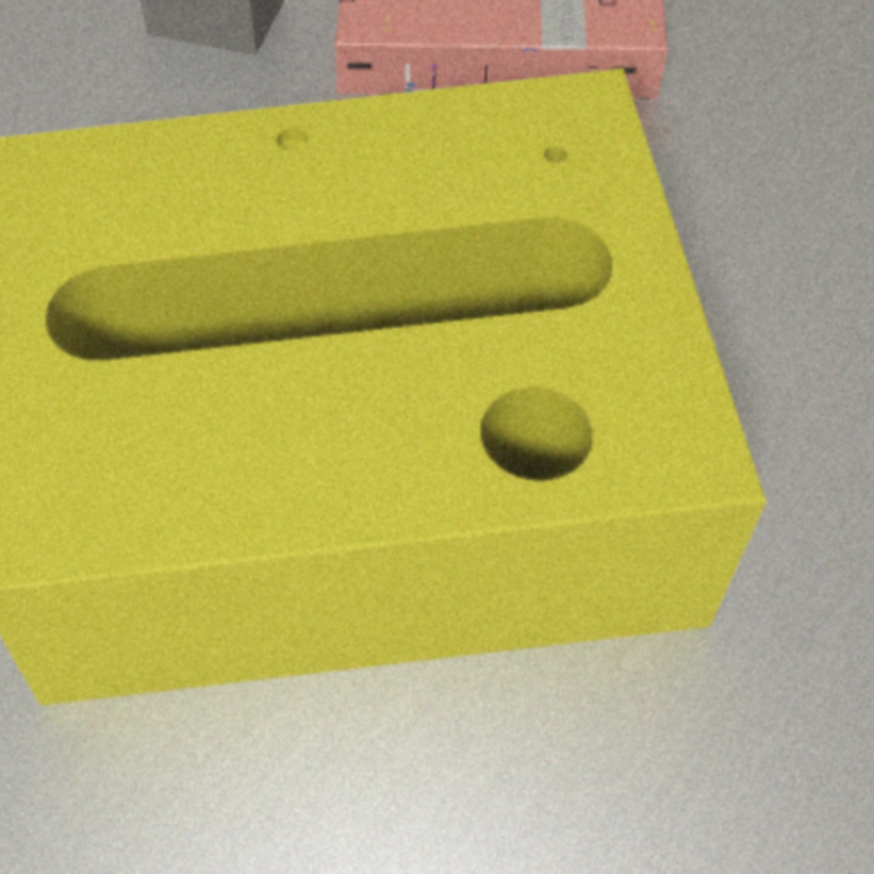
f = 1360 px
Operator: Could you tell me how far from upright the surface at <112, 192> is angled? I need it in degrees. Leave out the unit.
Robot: 90
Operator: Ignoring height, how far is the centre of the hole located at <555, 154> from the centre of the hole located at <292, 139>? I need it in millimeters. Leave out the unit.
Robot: 56
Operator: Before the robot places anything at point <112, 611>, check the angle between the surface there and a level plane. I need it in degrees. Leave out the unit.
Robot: 90
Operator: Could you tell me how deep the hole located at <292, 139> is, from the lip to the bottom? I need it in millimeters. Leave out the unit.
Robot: 3
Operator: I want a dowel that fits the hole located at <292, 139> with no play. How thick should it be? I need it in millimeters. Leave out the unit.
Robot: 7
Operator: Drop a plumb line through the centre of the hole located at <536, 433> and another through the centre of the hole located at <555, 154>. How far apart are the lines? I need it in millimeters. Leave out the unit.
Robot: 71
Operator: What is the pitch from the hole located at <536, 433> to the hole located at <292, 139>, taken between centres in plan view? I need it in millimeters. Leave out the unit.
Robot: 90
